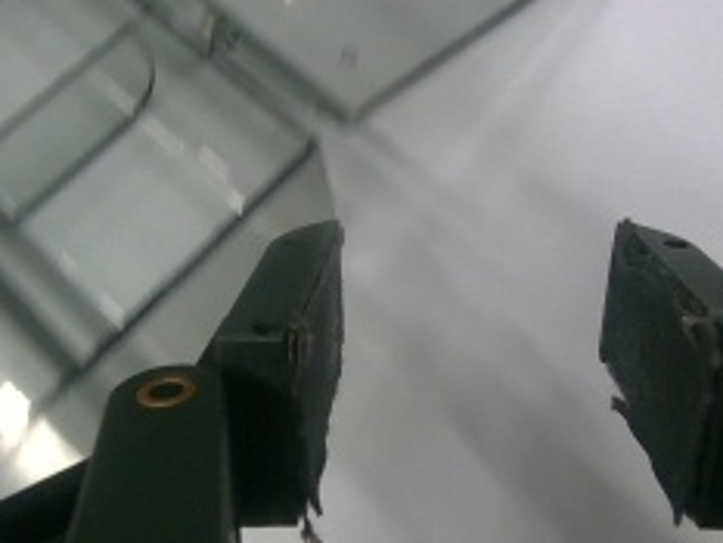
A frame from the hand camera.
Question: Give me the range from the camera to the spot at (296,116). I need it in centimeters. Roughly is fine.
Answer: 17 cm

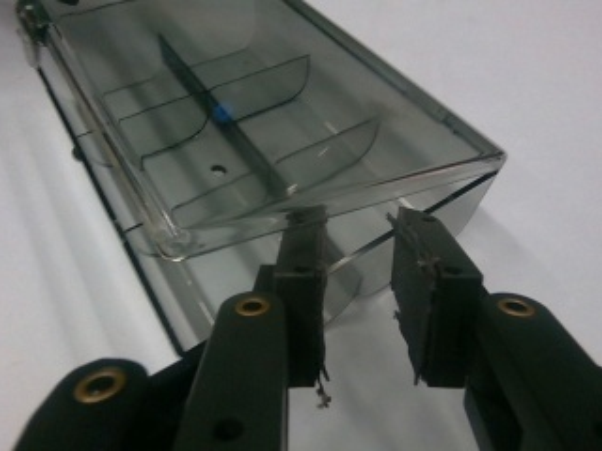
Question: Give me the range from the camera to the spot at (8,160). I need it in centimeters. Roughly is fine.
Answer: 20 cm

